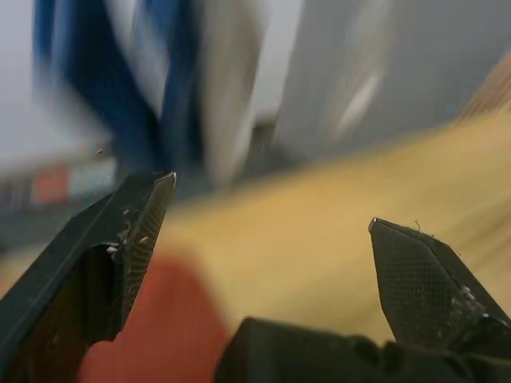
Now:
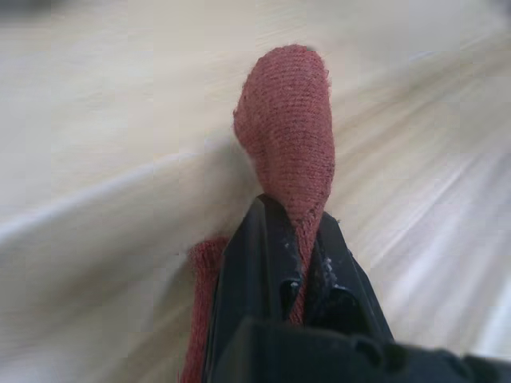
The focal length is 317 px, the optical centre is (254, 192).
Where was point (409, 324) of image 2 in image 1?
out of view
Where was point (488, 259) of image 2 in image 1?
out of view
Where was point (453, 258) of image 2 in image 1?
out of view
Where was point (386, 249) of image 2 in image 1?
out of view
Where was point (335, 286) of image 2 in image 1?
on the gripper
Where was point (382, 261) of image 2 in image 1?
out of view
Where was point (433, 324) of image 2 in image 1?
out of view
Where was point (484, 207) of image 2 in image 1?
out of view
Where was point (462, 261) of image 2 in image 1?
out of view
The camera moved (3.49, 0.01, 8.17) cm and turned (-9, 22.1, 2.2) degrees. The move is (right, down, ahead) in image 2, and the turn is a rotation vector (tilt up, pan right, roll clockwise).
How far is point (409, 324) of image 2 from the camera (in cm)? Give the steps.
Match in image 1: out of view, so can't triangulate
Depth by eye ≈ 13.9 cm
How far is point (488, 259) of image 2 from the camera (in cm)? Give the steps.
Match in image 1: out of view, so can't triangulate
Depth by eye ≈ 16.8 cm
